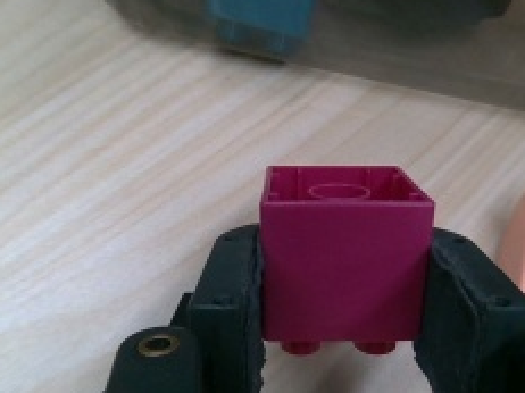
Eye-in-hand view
Width of the magenta block please. (Unit: millimetres) Roughly is fine.
29 mm.
i need the depth for the magenta block
(Unit: millimetres) Roughly is fine.
87 mm.
